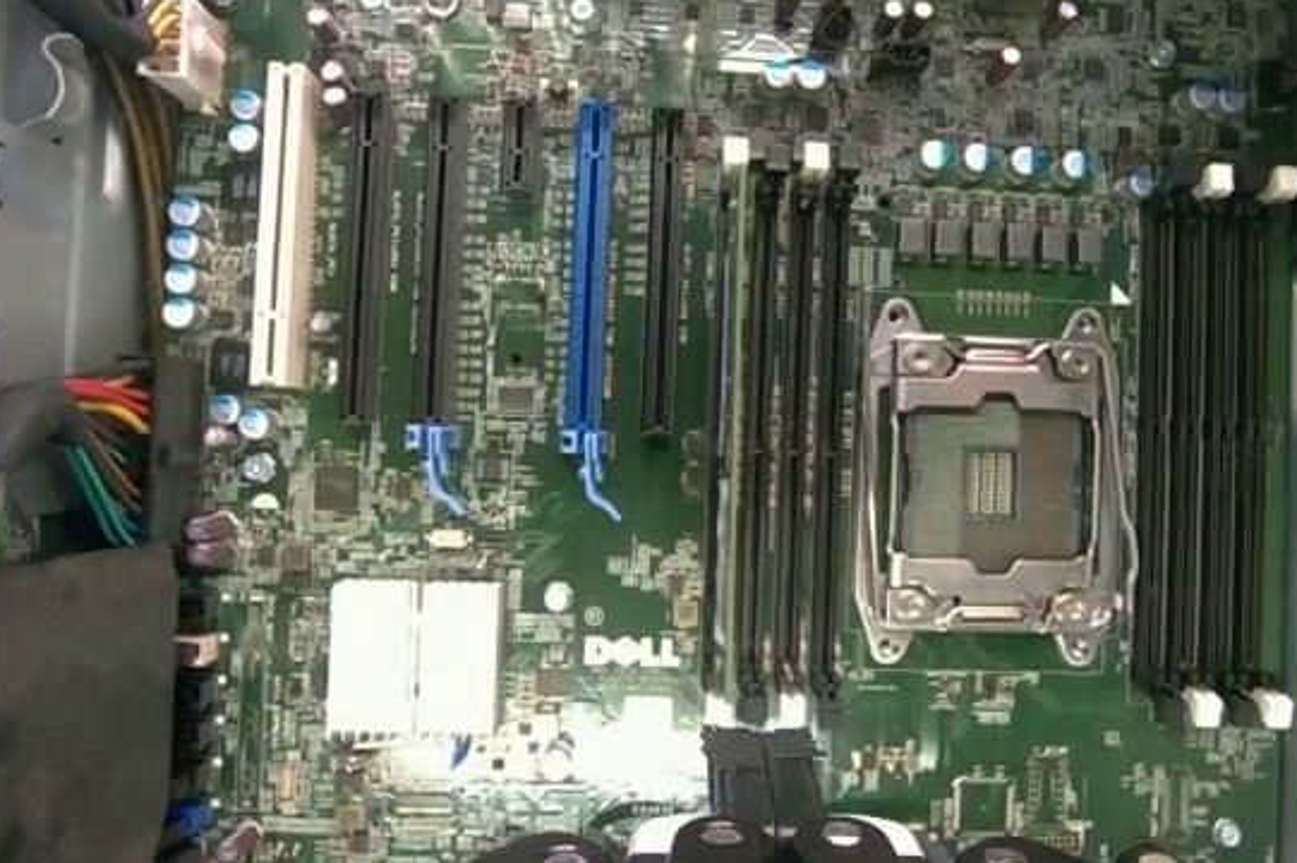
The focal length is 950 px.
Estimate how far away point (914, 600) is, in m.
0.27
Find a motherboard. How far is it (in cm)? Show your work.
Location: (677, 341)
Edges: (209, 450), (1281, 460)
Apparent size = sqrt((1281 - 209)**2 + (460 - 450)**2) = 1072 px
Actual size ~ 30.6 cm
Depth = focal length * actual size / apparent size = 950 * 30.6 / 1072 = 27.1 cm
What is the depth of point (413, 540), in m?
0.26
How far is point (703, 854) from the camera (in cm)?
10.2
